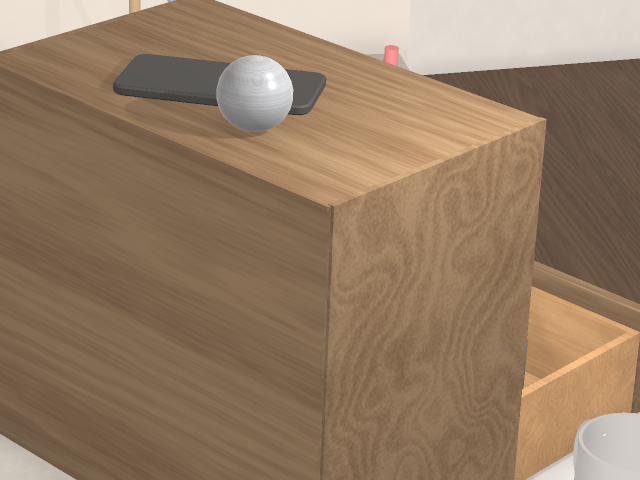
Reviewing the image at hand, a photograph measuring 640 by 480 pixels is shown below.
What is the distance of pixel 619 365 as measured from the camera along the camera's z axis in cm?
181.5

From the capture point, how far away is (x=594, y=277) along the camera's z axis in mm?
3799

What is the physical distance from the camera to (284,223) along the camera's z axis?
1.462m

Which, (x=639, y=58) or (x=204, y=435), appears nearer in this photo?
(x=204, y=435)

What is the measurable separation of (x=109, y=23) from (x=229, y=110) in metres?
0.269

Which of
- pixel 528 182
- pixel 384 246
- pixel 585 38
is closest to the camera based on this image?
pixel 384 246

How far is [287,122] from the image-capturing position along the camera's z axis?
5.122ft

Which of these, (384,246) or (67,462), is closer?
(384,246)

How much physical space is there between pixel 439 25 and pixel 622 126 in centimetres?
49.4

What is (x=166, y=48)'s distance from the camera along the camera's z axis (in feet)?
5.564

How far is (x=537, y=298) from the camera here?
1886 millimetres

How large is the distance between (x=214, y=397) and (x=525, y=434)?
0.302 metres

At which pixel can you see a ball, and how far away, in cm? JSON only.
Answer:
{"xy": [254, 93], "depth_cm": 150.5}

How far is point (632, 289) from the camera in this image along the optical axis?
12.336 ft

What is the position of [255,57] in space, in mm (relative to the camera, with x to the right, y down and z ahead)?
(-48, -135, 1522)

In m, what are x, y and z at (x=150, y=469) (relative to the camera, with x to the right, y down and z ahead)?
(-0.137, 0.186, 1.665)

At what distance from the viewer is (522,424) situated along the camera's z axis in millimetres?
1726

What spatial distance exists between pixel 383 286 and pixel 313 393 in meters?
0.093
